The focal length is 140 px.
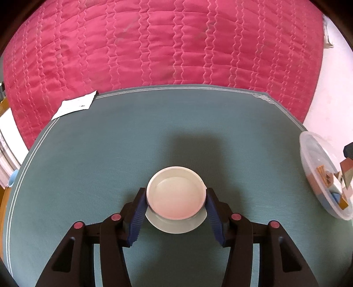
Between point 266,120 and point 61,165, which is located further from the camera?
point 266,120

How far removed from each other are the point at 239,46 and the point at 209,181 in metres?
0.464

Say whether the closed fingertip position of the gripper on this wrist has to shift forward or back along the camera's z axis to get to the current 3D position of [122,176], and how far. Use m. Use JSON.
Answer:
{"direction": "forward", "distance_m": 0.030}

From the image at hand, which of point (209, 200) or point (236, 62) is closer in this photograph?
point (209, 200)

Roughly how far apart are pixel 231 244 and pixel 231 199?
0.275ft

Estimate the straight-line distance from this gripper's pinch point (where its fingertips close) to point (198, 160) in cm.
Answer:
6.5

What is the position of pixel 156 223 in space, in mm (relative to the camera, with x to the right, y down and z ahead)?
(-18, 61, 110)

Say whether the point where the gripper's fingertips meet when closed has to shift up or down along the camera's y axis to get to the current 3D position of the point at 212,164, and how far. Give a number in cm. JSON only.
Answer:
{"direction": "up", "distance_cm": 2.2}

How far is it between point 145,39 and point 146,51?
0.135 feet

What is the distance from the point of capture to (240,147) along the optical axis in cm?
20.3

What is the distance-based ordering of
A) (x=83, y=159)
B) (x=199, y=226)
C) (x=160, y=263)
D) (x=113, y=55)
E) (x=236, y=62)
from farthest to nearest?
(x=236, y=62)
(x=113, y=55)
(x=83, y=159)
(x=199, y=226)
(x=160, y=263)

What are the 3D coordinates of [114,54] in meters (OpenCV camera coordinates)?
(-0.188, -0.299, 0.290)

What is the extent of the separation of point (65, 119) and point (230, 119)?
0.406m

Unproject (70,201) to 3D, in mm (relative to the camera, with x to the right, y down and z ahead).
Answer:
(-137, 59, 127)

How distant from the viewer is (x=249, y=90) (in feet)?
1.379

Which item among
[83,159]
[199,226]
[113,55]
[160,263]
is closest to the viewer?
[160,263]

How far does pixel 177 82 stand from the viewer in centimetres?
39.4

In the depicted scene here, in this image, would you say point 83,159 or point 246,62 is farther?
point 246,62

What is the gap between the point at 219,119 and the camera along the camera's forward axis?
0.258 meters

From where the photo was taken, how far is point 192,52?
0.332 metres

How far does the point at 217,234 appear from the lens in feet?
0.253

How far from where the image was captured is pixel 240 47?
0.317 m

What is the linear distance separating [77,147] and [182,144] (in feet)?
0.607

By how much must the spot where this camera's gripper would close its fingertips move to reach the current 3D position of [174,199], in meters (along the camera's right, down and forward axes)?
(-0.002, 0.004, -0.017)

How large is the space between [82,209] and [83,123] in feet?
0.670

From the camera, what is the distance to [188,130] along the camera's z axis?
226 mm

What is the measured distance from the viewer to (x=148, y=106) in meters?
0.285
